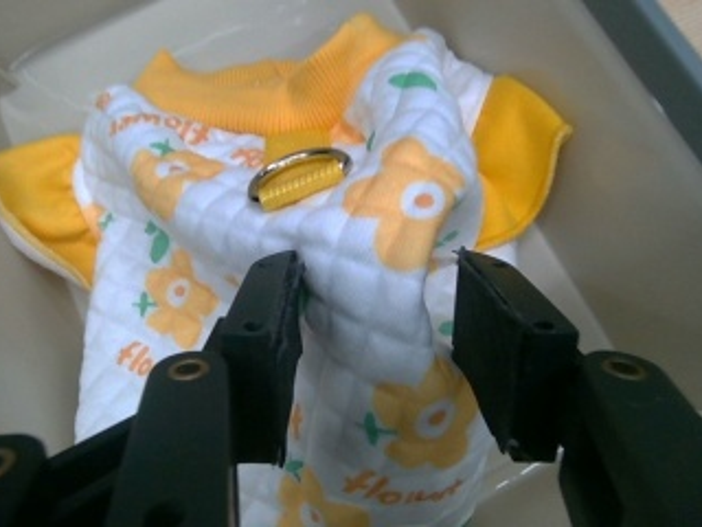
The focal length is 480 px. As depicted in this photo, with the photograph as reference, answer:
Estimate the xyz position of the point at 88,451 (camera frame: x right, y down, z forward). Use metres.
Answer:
(-0.034, 0.024, 0.060)

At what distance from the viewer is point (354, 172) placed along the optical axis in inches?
4.18

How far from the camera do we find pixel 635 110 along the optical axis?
0.396 ft

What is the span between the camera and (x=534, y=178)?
0.508 feet

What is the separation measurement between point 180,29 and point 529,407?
0.211 meters

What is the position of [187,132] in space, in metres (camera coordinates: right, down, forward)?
(-0.050, -0.040, 0.143)

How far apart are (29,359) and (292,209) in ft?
0.351

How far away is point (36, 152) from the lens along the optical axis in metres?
0.175

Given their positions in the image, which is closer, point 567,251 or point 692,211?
point 692,211

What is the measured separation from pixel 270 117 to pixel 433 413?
0.106m

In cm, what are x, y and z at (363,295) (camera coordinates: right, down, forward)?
(0.2, 0.6, 9.1)

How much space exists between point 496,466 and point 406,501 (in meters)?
0.073

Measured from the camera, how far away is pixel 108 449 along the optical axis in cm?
6.1

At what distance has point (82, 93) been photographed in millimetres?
201

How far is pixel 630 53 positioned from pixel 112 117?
146 mm

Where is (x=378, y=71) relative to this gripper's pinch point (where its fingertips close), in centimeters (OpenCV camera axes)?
(0.3, -6.2, 2.2)

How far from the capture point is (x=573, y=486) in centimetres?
6.8

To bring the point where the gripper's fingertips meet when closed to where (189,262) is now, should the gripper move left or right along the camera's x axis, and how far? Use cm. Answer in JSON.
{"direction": "left", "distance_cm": 5.4}

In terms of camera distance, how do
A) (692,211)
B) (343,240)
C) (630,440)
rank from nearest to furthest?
(630,440) → (343,240) → (692,211)

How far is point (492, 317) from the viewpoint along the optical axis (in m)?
0.078

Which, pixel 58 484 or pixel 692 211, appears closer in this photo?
pixel 58 484

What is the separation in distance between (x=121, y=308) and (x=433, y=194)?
110 millimetres

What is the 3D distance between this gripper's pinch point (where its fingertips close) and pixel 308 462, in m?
0.043

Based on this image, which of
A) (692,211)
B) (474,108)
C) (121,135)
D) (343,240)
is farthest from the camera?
(474,108)

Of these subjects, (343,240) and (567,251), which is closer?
(343,240)

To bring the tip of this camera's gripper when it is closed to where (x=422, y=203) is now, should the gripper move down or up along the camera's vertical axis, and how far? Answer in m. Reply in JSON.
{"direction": "up", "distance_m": 0.019}

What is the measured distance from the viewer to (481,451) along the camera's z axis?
0.116 meters
